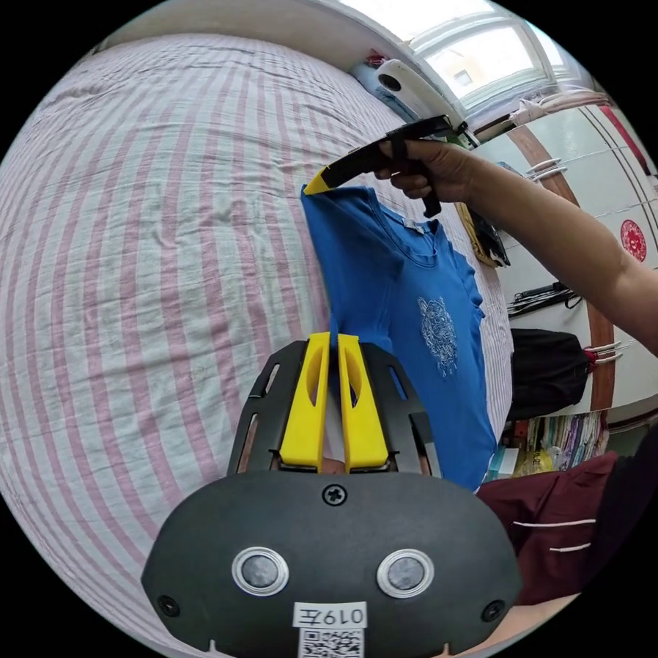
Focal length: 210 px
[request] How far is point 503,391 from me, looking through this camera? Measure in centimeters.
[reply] Approx. 77.2 cm
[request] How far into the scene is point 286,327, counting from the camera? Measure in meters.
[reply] Approx. 0.242 m
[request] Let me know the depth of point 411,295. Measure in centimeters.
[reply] Approx. 38.1 cm
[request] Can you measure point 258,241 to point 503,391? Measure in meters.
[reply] Approx. 1.174 m
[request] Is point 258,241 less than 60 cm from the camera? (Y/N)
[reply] Y
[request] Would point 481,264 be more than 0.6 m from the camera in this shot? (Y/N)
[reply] Y
